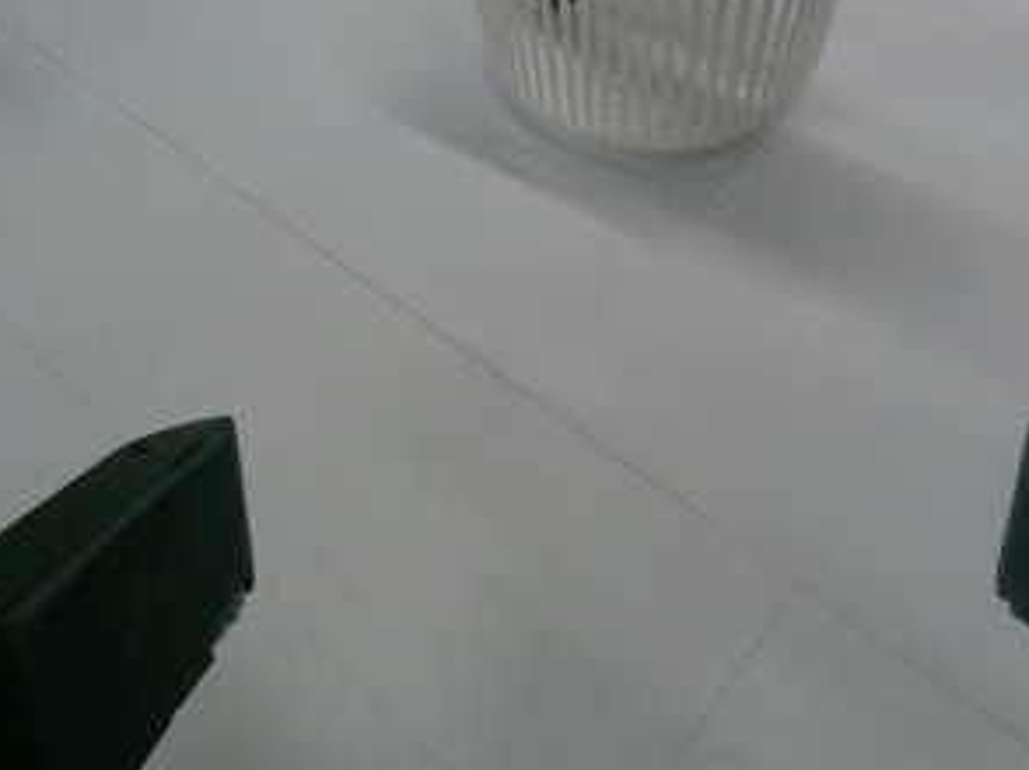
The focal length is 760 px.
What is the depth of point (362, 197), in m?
0.28
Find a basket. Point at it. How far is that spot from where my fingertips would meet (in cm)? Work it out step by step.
Where the fingertips would meet: at (611, 449), depth ≈ 11.2 cm
Basket: at (659, 47), depth ≈ 23.3 cm
Ahead = object depth - fingertip depth = 23.3 - 11.2 = 12.1 cm
Right of the fingertips ≈ 2.4 cm
Down from the fingertips ≈ -11.6 cm
Distance = sqrt(ahead^2 + right^2 + down^2) = sqrt(12.1^2 + 2.4^2 + (-11.6)^2) = 16.9 cm
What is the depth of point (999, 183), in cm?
25.7
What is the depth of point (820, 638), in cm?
19.2
